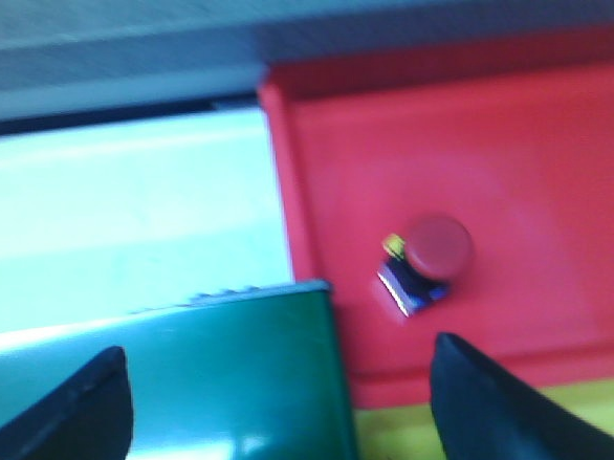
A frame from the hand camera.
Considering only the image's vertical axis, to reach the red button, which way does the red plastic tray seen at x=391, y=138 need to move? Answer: Down
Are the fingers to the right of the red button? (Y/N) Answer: N
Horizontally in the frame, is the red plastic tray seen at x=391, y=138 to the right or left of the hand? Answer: Right
